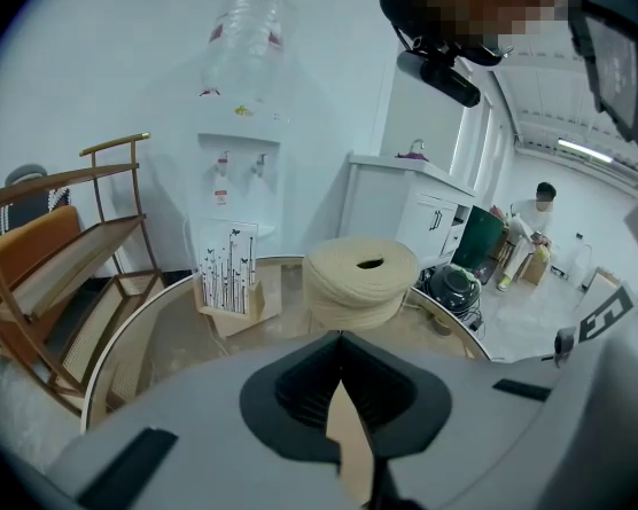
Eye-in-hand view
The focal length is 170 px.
**Question:** What is the distance between the camera and pixel [443, 264], in mm? Number only.
**Answer:** 1251

**Question:** What is the distance between the camera and pixel [434, 238], in mm? Number only.
**Answer:** 961

**Question:** What is the distance between the camera and pixel [355, 246], in mm? Number only.
**Answer:** 307

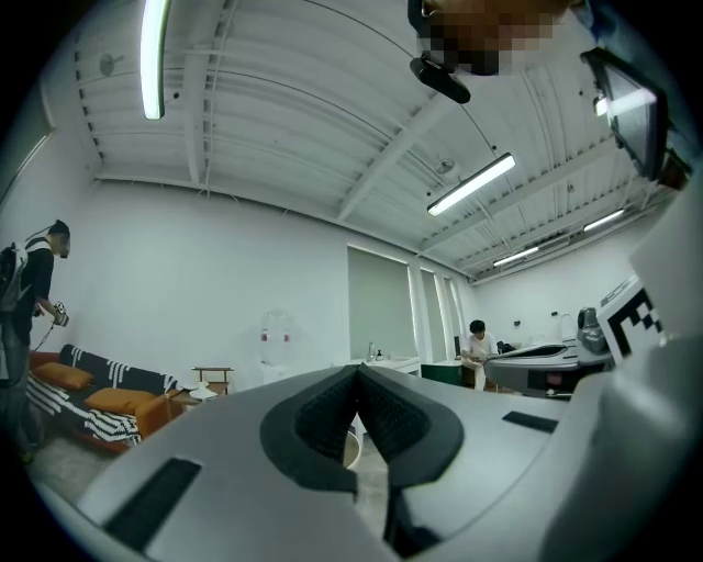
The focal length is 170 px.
**Question:** What is the distance between the camera and pixel [405, 201], in mm? Number only.
**Answer:** 2284

**Question:** What is the distance between the camera and pixel [468, 233], in mm? Number only.
**Answer:** 3003

**Question:** What is the distance between the camera and pixel [489, 274], in mm? Number only.
**Answer:** 4518

